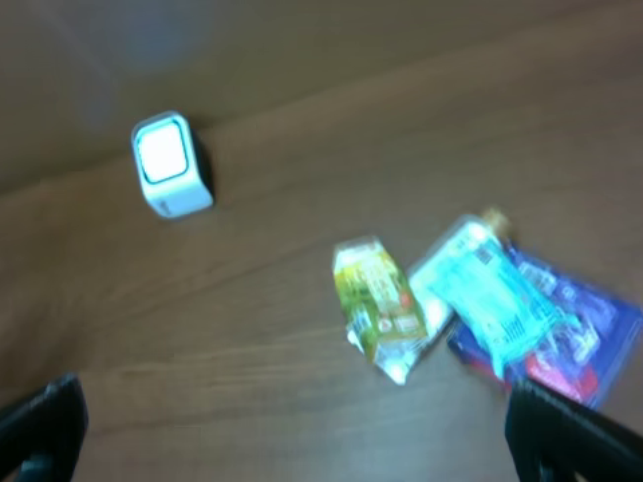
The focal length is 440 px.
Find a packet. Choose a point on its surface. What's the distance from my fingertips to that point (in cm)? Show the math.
Where the fingertips would meet: pixel (292, 398), depth ≈ 9.5 cm
Packet: pixel (391, 334), depth ≈ 42.6 cm
Ahead = object depth - fingertip depth = 42.6 - 9.5 = 33.1 cm
Right of the fingertips ≈ 9.7 cm
Down from the fingertips ≈ 5.8 cm
Distance = sqrt(ahead^2 + right^2 + down^2) = sqrt(33.1^2 + 9.7^2 + 5.8^2) = 35.0 cm
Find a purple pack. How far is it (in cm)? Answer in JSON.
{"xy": [575, 362], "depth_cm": 37.5}
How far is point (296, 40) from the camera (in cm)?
60.2
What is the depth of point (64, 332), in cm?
64.4
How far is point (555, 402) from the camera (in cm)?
7.8
